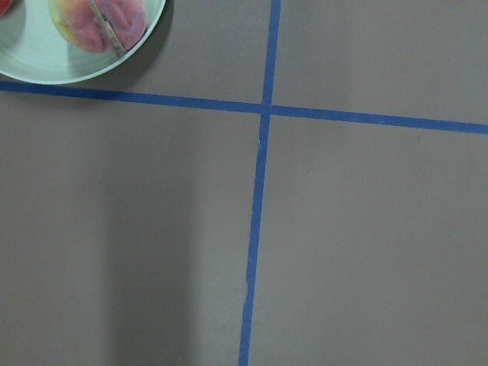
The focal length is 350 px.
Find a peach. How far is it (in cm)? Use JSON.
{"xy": [102, 26], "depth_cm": 31.2}
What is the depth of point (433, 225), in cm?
38.6
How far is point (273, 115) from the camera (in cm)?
37.7
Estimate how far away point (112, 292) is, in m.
0.378
